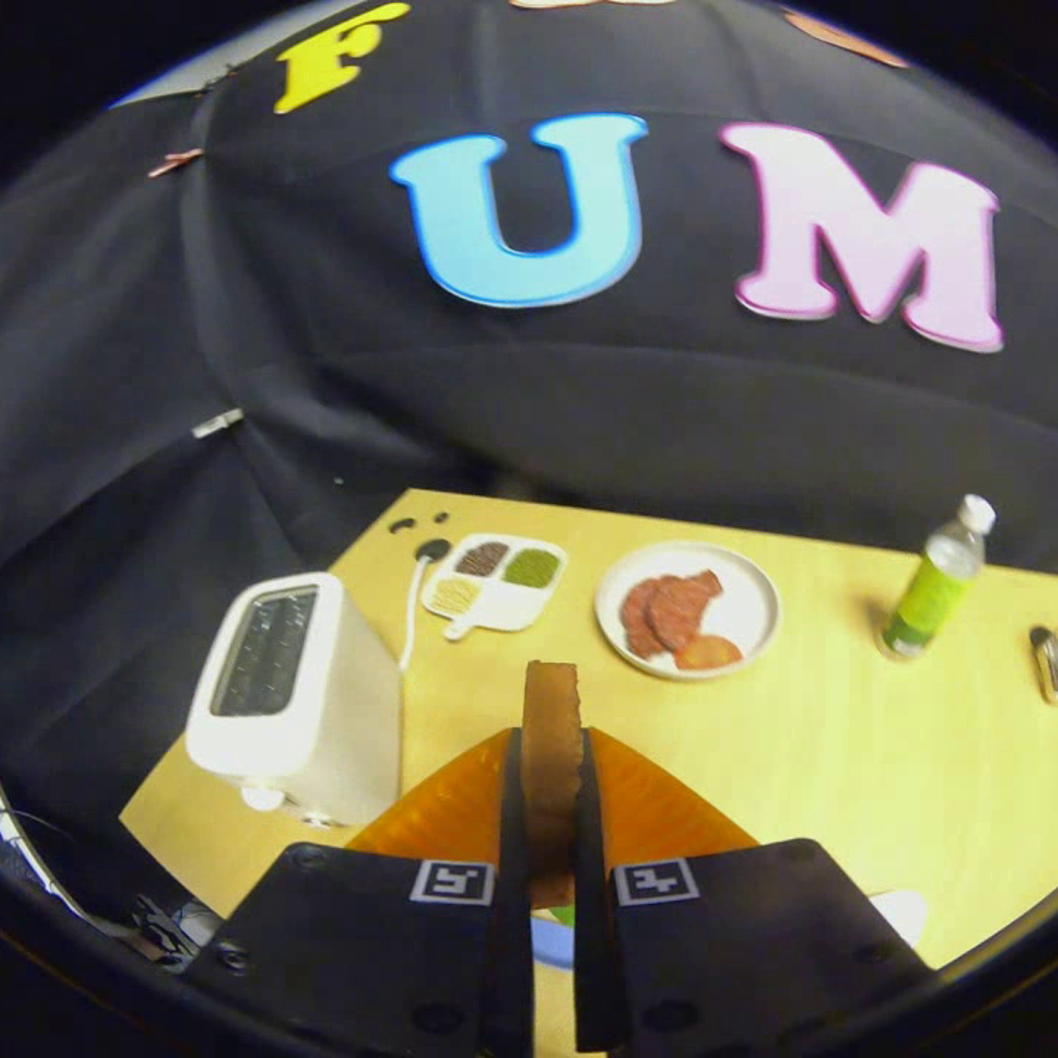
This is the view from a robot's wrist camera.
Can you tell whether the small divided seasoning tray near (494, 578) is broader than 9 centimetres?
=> yes
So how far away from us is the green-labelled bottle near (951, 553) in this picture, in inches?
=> Estimated at 13.1 inches.
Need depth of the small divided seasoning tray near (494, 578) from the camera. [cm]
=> 60.0 centimetres or so.
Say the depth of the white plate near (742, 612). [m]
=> Roughly 0.514 metres from the viewpoint.
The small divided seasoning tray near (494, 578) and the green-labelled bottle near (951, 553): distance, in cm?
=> It's about 51.6 centimetres.
